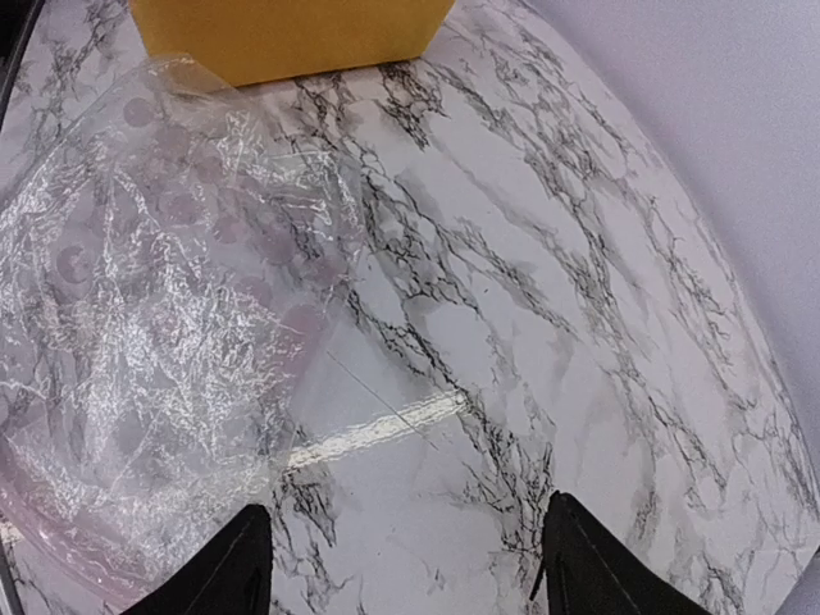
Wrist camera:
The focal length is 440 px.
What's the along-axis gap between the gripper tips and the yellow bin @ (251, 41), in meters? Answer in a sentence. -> The yellow bin @ (251, 41) lies ahead of the gripper tips, along the gripper axis, by 0.289 m.
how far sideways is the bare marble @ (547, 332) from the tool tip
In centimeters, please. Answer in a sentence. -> To line the gripper up with the bare marble @ (547, 332), it needs to move 11.0 cm to the right.
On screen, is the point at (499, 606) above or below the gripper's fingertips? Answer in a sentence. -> The point at (499, 606) appears below the gripper's fingertips in the shot.
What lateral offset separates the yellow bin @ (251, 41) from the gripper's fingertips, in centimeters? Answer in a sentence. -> The left-right offset of the yellow bin @ (251, 41) with respect to the end effector is 11.4 cm to the left.
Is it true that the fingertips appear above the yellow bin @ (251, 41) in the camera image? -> No.
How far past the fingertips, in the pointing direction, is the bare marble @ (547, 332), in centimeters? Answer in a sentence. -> The gripper's remaining advance to be level with the bare marble @ (547, 332) is 21.2 cm.
